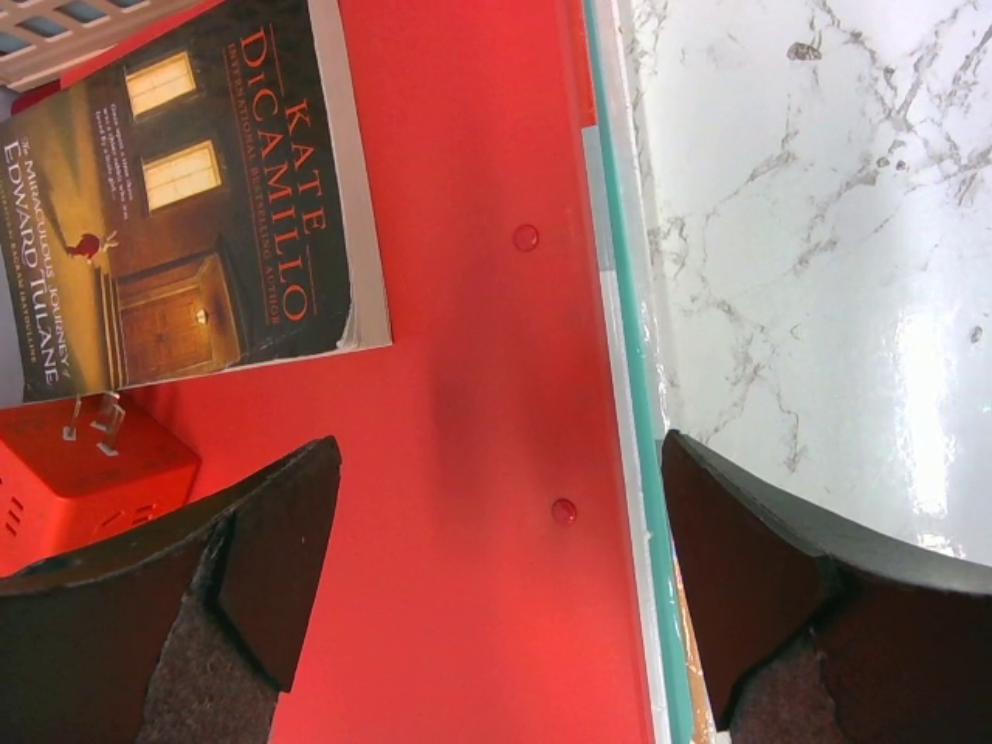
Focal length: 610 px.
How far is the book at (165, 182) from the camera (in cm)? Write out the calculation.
True span: about 12.6 cm
Edges: (143, 45), (197, 373)
Span in the image = sqrt((197 - 143)^2 + (373 - 45)^2) = 332 px
Distance from the camera = focal length * true span / span in the image = 610 * 12.6 / 332 = 23.2 cm
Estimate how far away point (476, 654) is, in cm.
21.5
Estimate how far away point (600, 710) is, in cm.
19.7
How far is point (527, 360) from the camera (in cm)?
19.3
